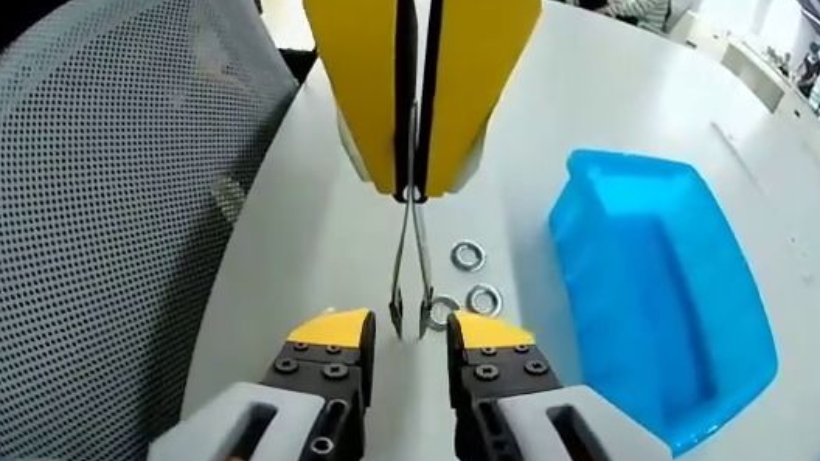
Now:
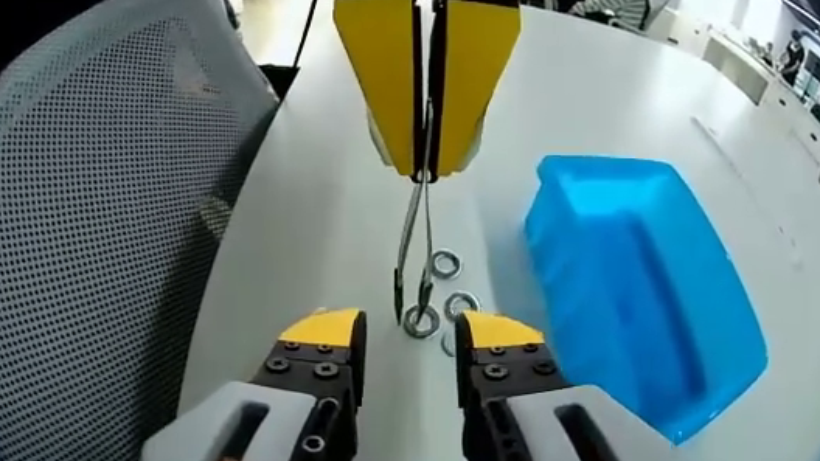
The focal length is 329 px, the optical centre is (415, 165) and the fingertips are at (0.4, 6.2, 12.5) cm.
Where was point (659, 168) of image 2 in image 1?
[682, 169]
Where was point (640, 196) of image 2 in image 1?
[664, 196]
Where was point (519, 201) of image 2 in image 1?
[546, 193]
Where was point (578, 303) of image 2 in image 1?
[602, 304]
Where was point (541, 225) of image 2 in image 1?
[566, 222]
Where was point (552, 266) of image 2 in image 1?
[576, 264]
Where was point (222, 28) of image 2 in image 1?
[246, 7]
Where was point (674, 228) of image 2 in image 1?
[695, 232]
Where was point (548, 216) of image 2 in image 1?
[574, 212]
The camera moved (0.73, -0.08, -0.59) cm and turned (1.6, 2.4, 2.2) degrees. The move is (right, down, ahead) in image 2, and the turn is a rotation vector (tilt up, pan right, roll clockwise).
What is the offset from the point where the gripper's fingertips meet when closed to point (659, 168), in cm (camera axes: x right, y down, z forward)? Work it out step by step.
Same point in image 1: (682, 169)
Lens distortion: too large to triangulate
Depth by eye ~ 18.8 cm
Right of the camera ~ 17.4 cm
Down from the camera ~ 0.2 cm
Offset = (right, down, depth) - fingertips = (17.4, 0.2, 18.8) - (0.4, 6.2, 12.5) = (17.0, -6.0, 6.3) cm
Would the fingertips close on that exact spot? no
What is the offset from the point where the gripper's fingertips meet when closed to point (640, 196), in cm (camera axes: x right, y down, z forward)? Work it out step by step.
Same point in image 1: (664, 196)
Lens distortion: too large to triangulate
Depth by eye ~ 20.1 cm
Right of the camera ~ 16.7 cm
Down from the camera ~ 2.3 cm
Offset = (right, down, depth) - fingertips = (16.7, 2.3, 20.1) - (0.4, 6.2, 12.5) = (16.3, -3.9, 7.6) cm
Would the fingertips close on that exact spot? no
